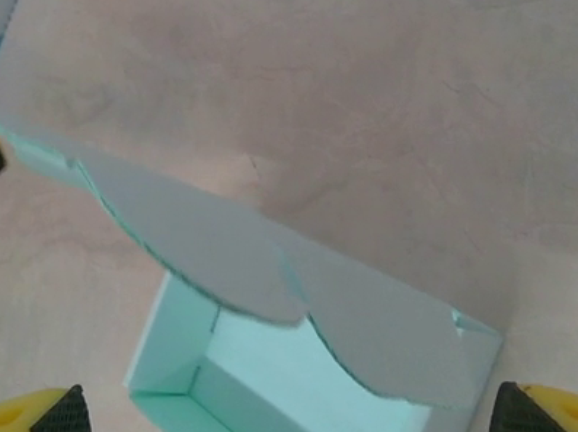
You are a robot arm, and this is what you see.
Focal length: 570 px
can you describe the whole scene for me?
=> an open, pale teal box with a greyish flap sits on a mottled beige-pink surface, and the inside that's visible looks empty. yellow and black gripper fingertips poke in at the bottom left and bottom right corners. there's also a small dark thing cut off at the left edge.
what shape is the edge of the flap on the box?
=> it's wavy, with rounded curves that meet at a notch.
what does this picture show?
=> it's a slightly blurry wrist-camera view of an open light teal box on a mottled surface, with gripper tips at the bottom corners.
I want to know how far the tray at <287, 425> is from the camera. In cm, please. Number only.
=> 26.5
